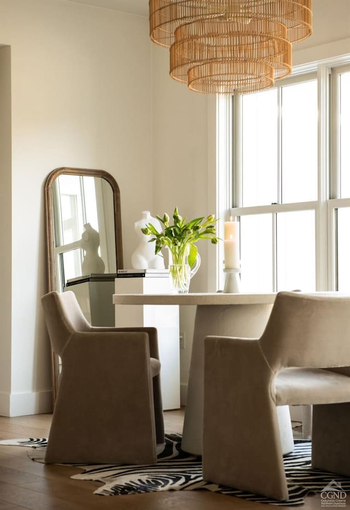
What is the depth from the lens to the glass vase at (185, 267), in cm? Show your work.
Edge pixels: (186, 246), (186, 293)
Real size across the line of sight ~ 24.0 cm
Size in pixels = 293 - 246 = 47 px
Focal length ~ 730 px
Depth = focal length * real size / size in pixels = 730 * 24.0 / 47 = 372.8 cm
